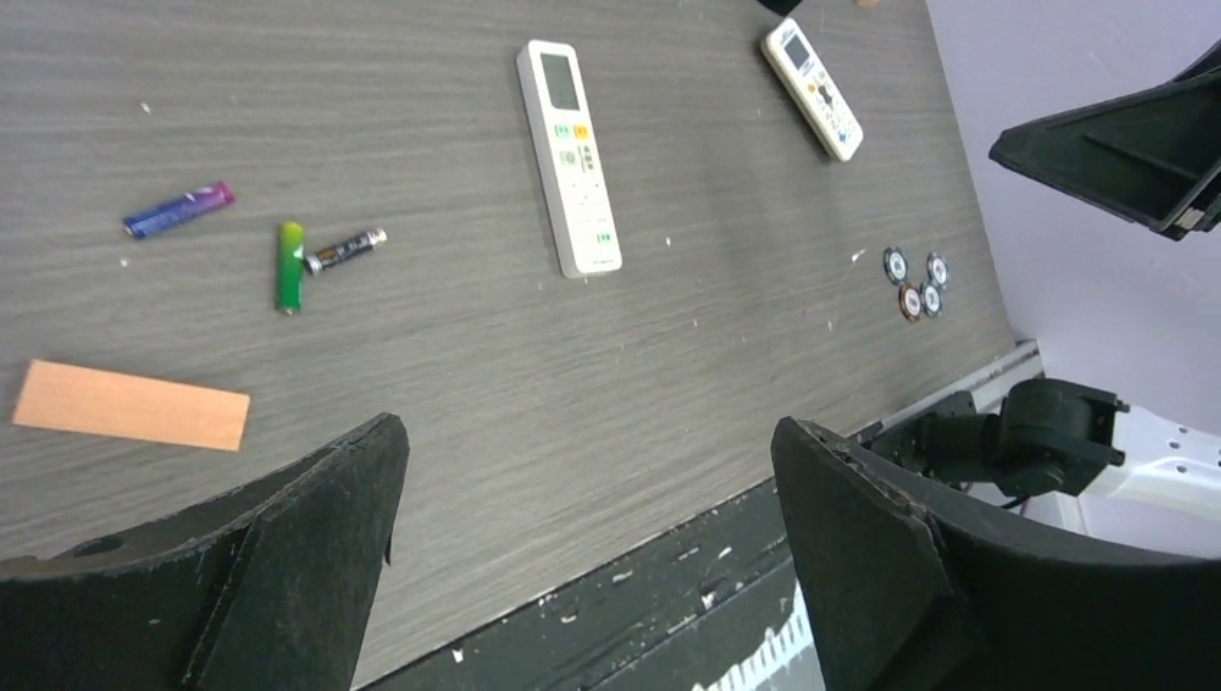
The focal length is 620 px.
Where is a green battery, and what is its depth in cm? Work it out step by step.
Pixel: (290, 272)
Opposite edges: (288, 314), (292, 222)
Apparent size = sqrt((292 - 288)**2 + (314 - 222)**2) = 92 px
Physical size ~ 4.5 cm
Depth = focal length * physical size / apparent size = 620 * 4.5 / 92 = 30.3 cm
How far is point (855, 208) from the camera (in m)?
0.60
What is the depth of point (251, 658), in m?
0.08
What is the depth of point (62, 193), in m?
0.26
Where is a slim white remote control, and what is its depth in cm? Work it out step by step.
Pixel: (553, 89)
Opposite edges: (543, 43), (593, 273)
Apparent size = sqrt((593 - 543)**2 + (273 - 43)**2) = 235 px
Physical size ~ 14.9 cm
Depth = focal length * physical size / apparent size = 620 * 14.9 / 235 = 39.3 cm
